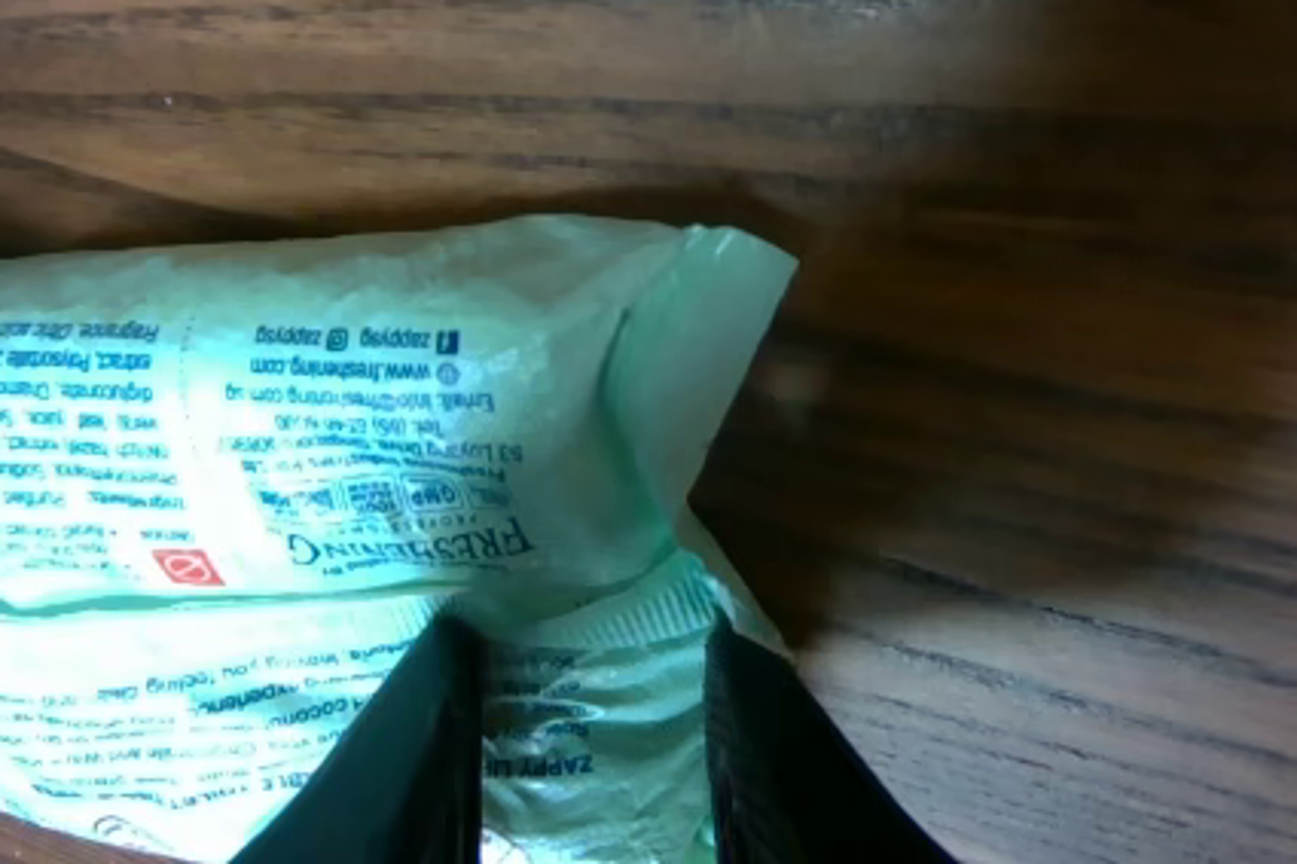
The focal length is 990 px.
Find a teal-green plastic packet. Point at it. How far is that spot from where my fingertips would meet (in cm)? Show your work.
Where the fingertips would meet: at (623, 674), depth ≈ 9.5 cm
Teal-green plastic packet: at (373, 410), depth ≈ 7.7 cm
Forward = object depth − fingertip depth = 7.7 − 9.5 = -1.8 cm
Right of the fingertips ≈ -1.9 cm
Down from the fingertips ≈ -2.7 cm
Distance = √(forward² + right² + down²) = √((-1.8)² + (-1.9)² + (-2.7)²) = 3.8 cm
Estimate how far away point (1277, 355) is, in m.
0.069
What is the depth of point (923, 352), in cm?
7.9
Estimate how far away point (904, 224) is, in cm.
7.5
